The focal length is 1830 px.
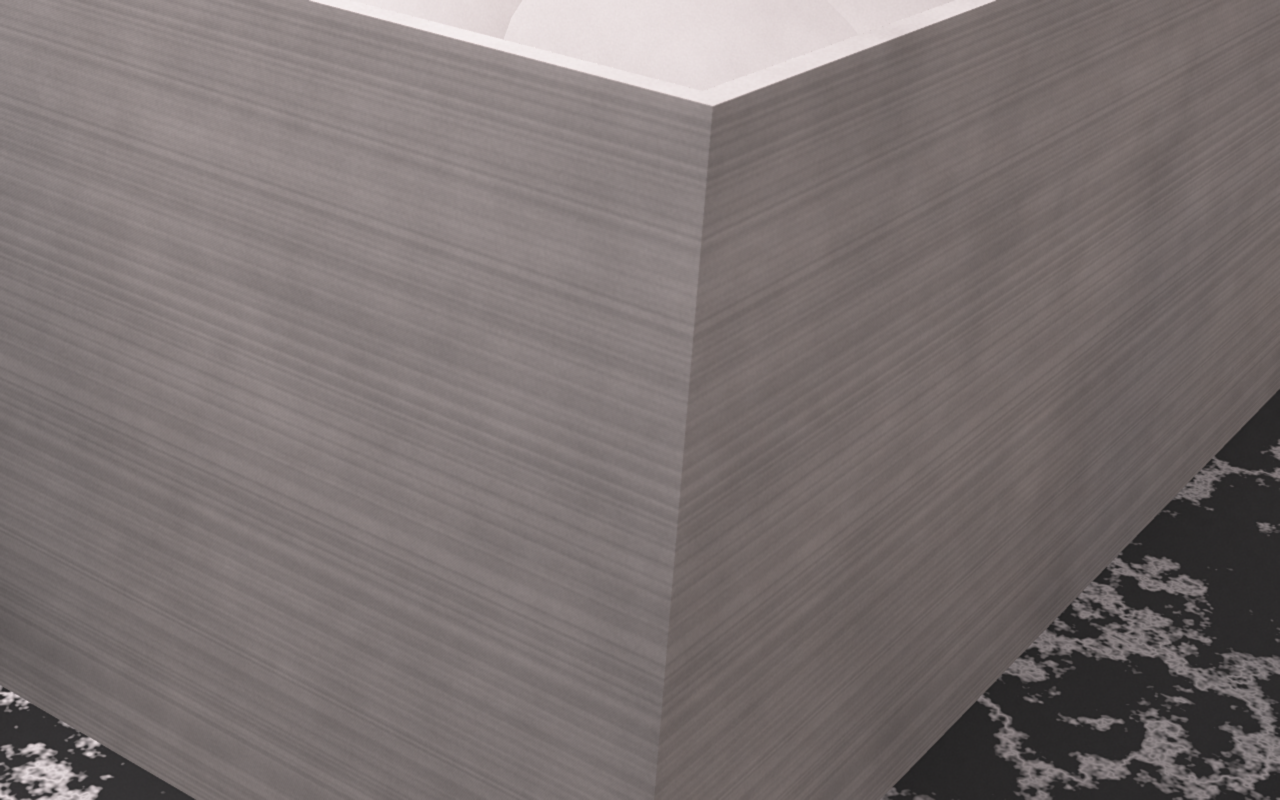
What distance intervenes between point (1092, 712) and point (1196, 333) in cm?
15.3

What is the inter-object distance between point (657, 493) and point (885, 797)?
185mm

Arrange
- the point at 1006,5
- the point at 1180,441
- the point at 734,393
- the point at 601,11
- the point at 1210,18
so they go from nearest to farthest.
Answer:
the point at 734,393
the point at 1006,5
the point at 1210,18
the point at 601,11
the point at 1180,441

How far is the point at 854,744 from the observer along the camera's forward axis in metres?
0.47

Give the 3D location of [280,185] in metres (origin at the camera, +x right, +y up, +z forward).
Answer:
(-0.076, 0.045, 0.384)

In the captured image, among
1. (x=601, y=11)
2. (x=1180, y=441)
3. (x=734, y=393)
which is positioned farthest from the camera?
(x=1180, y=441)

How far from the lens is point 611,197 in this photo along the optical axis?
0.33 meters

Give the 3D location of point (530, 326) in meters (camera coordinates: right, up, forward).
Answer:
(-0.021, 0.014, 0.356)

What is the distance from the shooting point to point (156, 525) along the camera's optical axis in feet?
1.48

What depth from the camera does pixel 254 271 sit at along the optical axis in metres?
0.40

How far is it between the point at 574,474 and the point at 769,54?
28.7 cm

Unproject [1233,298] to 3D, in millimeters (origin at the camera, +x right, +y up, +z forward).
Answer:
(212, 36, 652)

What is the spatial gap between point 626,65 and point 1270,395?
326 mm

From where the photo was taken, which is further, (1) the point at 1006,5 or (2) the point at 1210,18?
(2) the point at 1210,18

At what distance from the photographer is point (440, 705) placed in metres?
0.41

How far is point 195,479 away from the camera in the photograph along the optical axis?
1.425ft

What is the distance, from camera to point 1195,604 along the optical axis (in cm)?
60.1

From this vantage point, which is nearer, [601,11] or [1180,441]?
[601,11]

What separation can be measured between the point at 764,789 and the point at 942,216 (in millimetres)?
139

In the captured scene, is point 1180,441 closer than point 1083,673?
No

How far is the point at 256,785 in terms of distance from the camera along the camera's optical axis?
461mm

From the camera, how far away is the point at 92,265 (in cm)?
43.0

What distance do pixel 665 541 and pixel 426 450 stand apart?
0.200 ft
